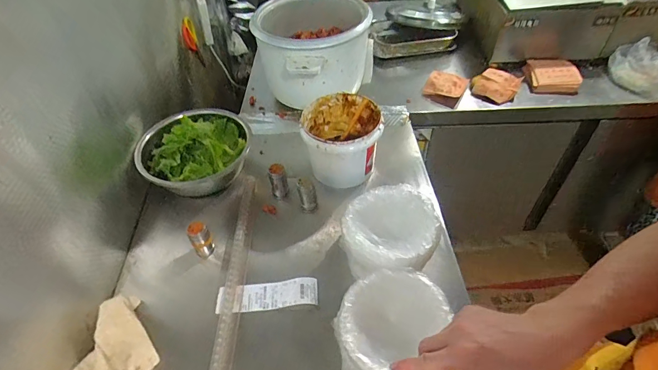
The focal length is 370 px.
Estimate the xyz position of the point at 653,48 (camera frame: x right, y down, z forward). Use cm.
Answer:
(77.9, -32.6, 89.7)

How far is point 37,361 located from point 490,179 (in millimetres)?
1231

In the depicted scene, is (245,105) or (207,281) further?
(245,105)

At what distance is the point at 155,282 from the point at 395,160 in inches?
26.75

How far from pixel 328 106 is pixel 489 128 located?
479 mm

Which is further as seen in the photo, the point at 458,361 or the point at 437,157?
the point at 437,157

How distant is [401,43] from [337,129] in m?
0.364

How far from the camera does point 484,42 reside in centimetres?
104.9

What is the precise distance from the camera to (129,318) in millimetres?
649

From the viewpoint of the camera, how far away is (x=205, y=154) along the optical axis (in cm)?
89.4

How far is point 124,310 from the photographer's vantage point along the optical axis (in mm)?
651

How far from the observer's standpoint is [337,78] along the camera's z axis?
98.2 centimetres

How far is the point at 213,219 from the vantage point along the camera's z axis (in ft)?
2.932

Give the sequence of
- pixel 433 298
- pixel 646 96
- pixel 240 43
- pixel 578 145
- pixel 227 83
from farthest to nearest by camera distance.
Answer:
1. pixel 240 43
2. pixel 227 83
3. pixel 578 145
4. pixel 646 96
5. pixel 433 298

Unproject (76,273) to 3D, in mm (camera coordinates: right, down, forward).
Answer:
(-466, 164, 691)

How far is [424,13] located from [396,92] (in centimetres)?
22.3

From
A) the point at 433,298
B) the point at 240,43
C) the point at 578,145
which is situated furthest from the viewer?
the point at 240,43

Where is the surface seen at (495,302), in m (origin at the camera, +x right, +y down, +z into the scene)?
(0.635, 0.446, 1.426)

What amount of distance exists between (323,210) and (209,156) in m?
0.307

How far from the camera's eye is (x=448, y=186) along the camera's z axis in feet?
4.217

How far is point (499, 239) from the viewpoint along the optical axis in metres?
1.479

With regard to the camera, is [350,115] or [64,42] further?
[350,115]

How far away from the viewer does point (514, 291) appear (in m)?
1.422
